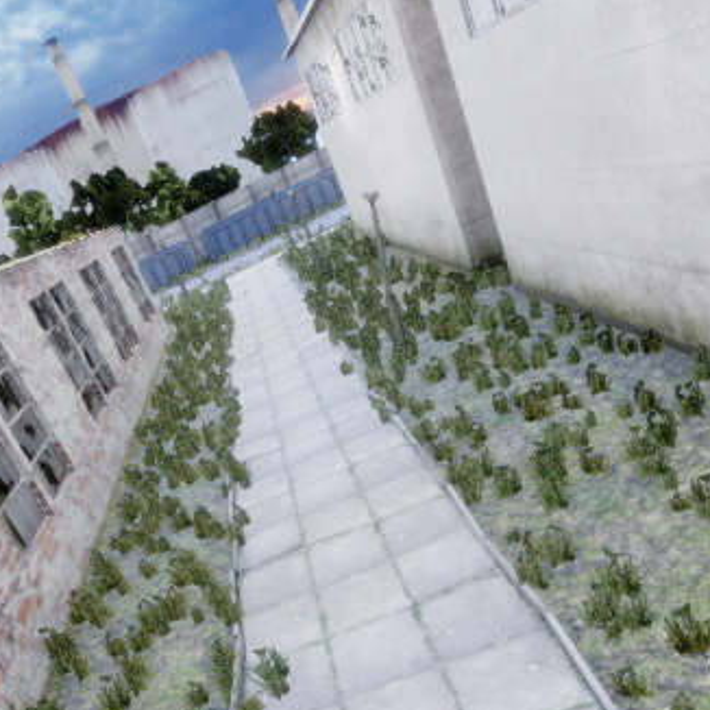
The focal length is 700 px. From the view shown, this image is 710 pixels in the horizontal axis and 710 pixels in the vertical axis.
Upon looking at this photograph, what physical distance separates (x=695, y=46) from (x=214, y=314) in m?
24.1

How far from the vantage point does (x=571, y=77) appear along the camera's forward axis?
36.3ft

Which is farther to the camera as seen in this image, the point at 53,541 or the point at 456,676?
the point at 53,541

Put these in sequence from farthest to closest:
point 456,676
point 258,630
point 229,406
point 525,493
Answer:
point 229,406
point 525,493
point 258,630
point 456,676

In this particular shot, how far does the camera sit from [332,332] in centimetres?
1803

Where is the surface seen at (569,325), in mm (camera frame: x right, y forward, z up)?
(3471, 12895, 352)

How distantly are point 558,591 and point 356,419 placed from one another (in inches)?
257

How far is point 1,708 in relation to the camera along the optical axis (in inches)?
276

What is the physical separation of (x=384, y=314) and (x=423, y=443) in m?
7.12

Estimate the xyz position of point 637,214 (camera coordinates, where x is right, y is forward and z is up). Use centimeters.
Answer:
(363, 1071, 173)

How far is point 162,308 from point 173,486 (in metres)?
29.2

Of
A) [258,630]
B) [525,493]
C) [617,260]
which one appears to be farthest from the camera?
[617,260]

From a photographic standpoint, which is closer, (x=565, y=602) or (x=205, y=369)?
(x=565, y=602)

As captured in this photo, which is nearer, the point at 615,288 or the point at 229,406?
the point at 615,288

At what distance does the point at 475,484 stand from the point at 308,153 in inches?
2143

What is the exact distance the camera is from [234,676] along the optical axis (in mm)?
6871

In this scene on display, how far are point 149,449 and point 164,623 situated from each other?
712 centimetres

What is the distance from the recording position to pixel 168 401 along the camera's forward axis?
18.3 metres

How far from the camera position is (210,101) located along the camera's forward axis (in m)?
83.5

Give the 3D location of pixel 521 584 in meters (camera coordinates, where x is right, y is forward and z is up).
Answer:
(1.59, 6.92, -2.28)

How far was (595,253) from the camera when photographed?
12293 millimetres

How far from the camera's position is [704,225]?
30.8 feet

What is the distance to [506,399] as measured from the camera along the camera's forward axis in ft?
35.7
